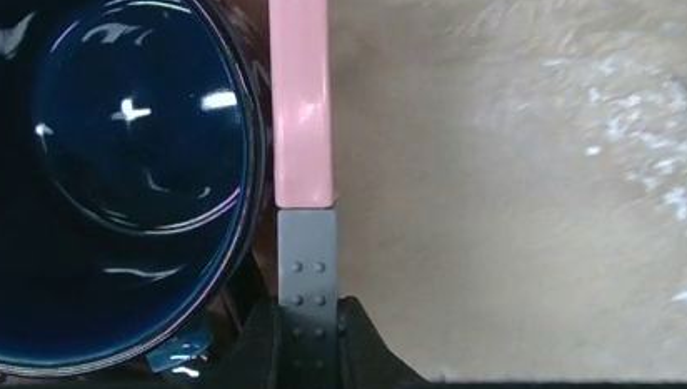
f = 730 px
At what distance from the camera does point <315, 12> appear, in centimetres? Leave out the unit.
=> 13
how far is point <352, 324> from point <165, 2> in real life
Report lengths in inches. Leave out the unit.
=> 4
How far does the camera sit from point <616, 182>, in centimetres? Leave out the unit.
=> 21
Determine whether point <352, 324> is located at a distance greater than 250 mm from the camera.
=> No.
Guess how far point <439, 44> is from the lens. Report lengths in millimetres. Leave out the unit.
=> 209
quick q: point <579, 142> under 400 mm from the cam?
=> Yes.
